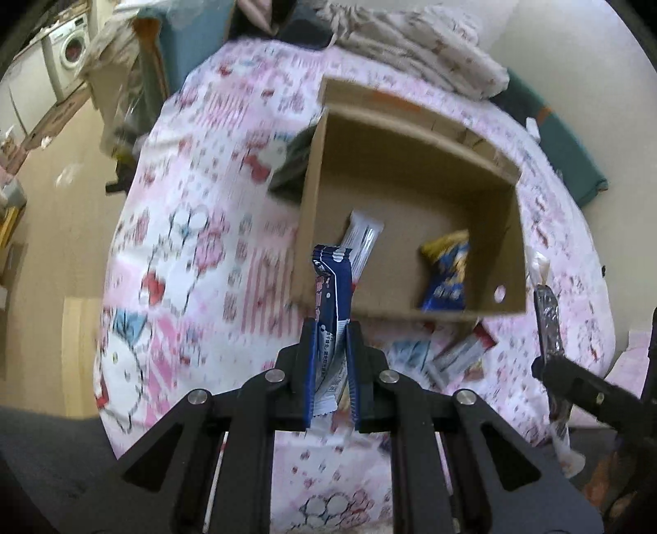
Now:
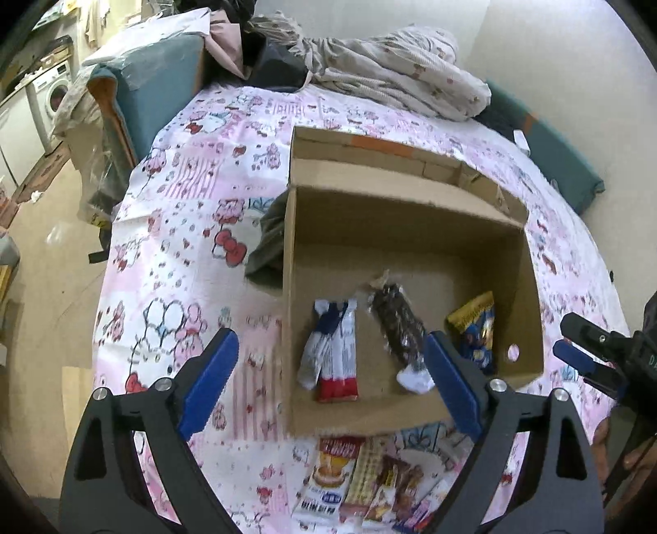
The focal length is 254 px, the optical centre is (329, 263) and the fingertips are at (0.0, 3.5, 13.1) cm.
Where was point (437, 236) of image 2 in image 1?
[438, 177]
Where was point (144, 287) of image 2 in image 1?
[172, 196]
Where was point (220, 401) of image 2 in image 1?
[233, 293]
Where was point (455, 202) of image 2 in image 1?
[456, 149]
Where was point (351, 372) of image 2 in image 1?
[357, 277]
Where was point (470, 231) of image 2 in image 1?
[467, 178]
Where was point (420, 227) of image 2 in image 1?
[425, 169]
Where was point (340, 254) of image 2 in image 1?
[353, 181]
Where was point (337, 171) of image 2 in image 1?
[360, 111]
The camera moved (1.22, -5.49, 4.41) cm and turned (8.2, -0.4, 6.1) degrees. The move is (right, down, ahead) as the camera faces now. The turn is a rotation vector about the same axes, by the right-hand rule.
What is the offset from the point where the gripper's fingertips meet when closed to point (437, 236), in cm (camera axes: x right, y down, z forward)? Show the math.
Same point in image 1: (438, 177)
Lens distortion: too large to triangulate
Estimated depth ≈ 27.5 cm
Right of the camera ≈ 12.5 cm
Down from the camera ≈ -3.1 cm
From the fingertips = (right, down, depth) - fingertips = (12.5, -3.1, 27.5) - (0.0, 3.5, 13.1) = (12.5, -6.6, 14.4) cm
Is that point where the fingertips would close? no
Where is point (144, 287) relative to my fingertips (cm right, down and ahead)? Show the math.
Same point in image 1: (172, 196)
Lens distortion: too large to triangulate
Estimated depth ≈ 25.0 cm
Right of the camera ≈ -22.8 cm
Down from the camera ≈ 3.0 cm
From the fingertips = (right, down, depth) - fingertips = (-22.8, 3.0, 25.0) - (0.0, 3.5, 13.1) = (-22.8, -0.5, 11.9) cm
Is that point where the fingertips would close? no
